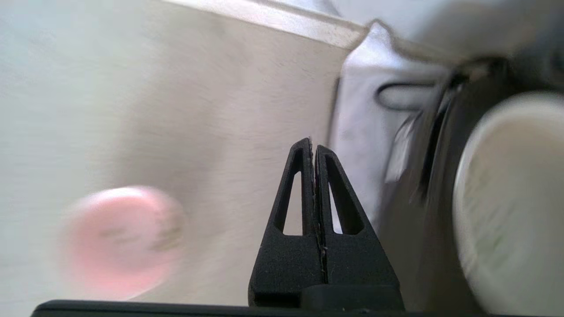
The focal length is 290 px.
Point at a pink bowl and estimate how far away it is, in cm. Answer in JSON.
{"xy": [121, 239], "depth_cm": 35.1}
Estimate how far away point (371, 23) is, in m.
0.44
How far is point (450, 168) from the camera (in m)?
0.27
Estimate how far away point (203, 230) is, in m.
0.37
